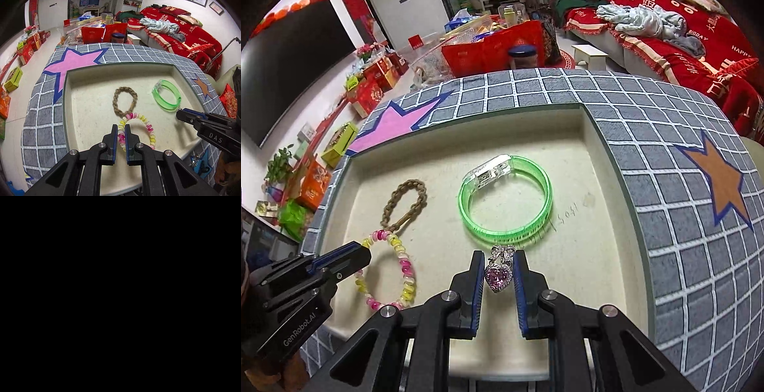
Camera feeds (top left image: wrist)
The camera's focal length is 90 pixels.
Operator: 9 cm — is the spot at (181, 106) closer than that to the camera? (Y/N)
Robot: N
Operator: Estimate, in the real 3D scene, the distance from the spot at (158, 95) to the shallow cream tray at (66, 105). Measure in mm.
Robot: 172 mm
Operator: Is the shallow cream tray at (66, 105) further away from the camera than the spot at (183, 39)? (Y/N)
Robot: N
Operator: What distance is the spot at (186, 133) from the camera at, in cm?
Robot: 15.9 cm
